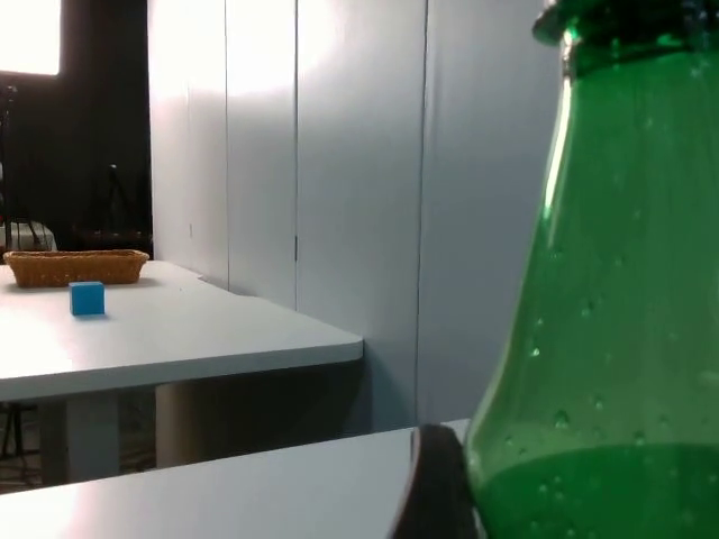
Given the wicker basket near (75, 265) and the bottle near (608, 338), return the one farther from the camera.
the wicker basket

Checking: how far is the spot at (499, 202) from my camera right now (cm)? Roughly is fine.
66 cm

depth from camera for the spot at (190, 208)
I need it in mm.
1750 mm

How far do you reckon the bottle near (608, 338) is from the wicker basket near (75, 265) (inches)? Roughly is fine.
60 in

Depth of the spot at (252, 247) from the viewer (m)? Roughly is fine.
1.34 m

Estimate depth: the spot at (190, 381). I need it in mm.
831 mm

